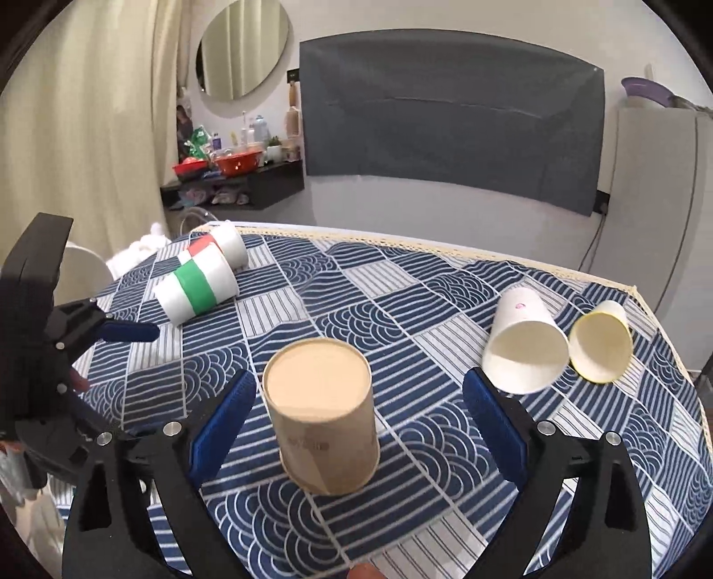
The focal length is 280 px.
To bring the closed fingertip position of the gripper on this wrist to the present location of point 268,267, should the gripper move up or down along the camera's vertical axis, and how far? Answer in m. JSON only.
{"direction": "up", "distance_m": 0.079}

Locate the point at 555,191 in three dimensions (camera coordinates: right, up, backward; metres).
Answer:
(0.712, 0.372, -0.734)

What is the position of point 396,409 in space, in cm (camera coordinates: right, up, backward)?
(3.1, -8.8, -19.7)

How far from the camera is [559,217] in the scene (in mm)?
775

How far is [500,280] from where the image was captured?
336 mm

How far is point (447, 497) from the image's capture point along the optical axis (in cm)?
13.5

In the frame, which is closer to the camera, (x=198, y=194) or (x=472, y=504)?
(x=472, y=504)

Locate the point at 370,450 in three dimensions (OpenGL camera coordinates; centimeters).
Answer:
(0.8, -8.6, -13.6)

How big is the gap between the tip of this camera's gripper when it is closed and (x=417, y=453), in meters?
0.092

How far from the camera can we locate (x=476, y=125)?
73.0 cm

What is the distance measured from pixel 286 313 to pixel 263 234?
0.850 ft

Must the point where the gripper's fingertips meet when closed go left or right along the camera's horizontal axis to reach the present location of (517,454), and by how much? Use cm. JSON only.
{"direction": "right", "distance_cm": 4.7}

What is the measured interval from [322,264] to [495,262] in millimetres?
258

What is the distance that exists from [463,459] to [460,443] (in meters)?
0.014

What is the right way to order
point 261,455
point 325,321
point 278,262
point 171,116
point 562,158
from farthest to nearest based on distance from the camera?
point 171,116 → point 562,158 → point 278,262 → point 325,321 → point 261,455

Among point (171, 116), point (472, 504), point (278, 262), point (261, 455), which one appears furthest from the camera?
point (171, 116)

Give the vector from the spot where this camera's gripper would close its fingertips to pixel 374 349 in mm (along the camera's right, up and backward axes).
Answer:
(16, -13, -122)

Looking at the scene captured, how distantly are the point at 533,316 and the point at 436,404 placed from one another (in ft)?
0.338

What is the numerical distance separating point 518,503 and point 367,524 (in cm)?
12.6

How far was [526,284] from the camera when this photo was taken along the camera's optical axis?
32.8cm

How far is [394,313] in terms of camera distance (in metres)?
0.294

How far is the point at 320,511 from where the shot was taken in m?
0.131

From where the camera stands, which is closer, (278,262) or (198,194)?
(278,262)

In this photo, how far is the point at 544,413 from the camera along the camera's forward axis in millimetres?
176

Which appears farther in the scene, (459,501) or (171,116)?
(171,116)

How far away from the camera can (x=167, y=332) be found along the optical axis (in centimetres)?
26.5

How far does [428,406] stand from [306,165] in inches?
42.62
